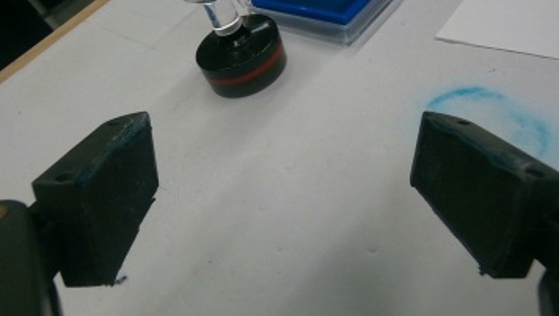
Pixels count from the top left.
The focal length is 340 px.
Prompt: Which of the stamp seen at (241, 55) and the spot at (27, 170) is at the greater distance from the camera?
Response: spot at (27, 170)

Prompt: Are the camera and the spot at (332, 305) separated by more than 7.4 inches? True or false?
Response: False

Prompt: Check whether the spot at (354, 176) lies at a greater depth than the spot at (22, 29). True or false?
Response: False

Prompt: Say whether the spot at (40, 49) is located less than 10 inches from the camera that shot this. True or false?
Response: False

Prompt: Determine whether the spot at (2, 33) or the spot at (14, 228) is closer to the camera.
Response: spot at (14, 228)

